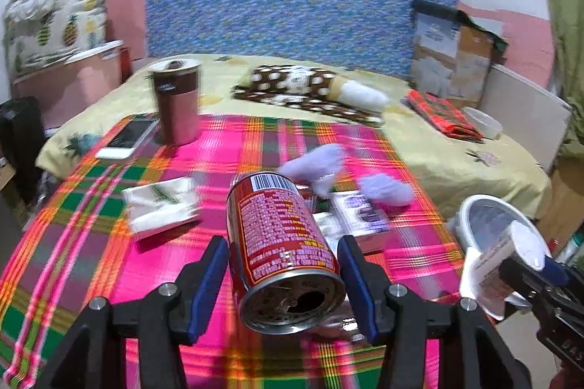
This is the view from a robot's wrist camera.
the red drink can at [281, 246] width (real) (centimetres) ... 4
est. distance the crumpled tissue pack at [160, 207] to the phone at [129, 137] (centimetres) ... 23
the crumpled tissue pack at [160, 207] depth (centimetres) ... 24
